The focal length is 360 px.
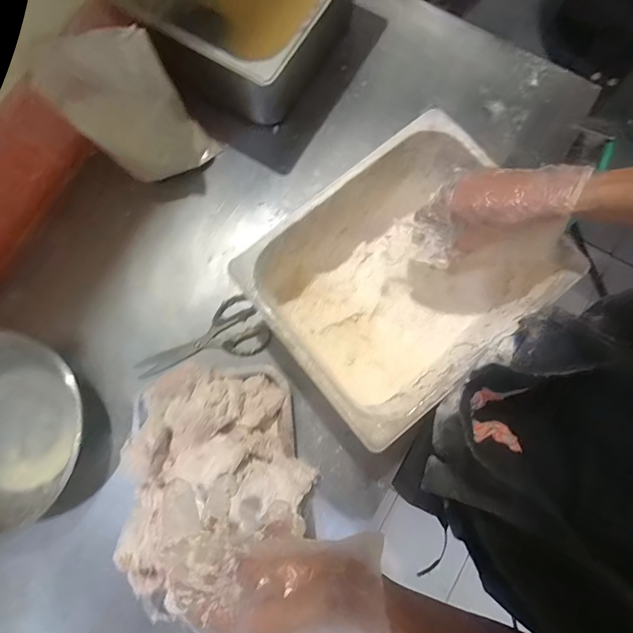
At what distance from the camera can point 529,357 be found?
1.009 feet

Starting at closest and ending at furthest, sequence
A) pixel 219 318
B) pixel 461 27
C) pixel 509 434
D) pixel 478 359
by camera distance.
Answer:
pixel 509 434, pixel 478 359, pixel 219 318, pixel 461 27

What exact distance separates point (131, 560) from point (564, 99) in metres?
0.953

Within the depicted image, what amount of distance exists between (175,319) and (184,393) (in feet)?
0.491

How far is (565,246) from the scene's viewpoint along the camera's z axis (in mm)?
423

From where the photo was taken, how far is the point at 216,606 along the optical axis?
9.86 inches

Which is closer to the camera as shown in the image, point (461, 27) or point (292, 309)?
point (292, 309)

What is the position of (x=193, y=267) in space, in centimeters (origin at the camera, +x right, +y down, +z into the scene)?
(-19.8, -7.9, 58.6)

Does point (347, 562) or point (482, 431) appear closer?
point (347, 562)

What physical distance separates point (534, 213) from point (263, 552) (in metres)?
0.377

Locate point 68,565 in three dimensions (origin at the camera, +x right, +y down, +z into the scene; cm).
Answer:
(-35.1, 35.3, 51.6)

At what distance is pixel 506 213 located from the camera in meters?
0.369

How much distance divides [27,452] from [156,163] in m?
0.447

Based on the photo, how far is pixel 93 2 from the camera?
47.6 cm

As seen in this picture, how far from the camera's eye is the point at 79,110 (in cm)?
45.5

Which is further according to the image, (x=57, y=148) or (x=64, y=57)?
(x=57, y=148)

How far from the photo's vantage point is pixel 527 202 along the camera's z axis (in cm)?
35.3

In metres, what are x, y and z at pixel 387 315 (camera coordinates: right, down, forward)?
(0.103, -0.001, 0.528)

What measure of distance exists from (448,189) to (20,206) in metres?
0.590

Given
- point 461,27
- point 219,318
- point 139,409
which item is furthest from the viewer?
point 461,27

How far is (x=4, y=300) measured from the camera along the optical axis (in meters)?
0.543

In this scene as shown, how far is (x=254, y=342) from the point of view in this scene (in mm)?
541

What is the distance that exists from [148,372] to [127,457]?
0.135m
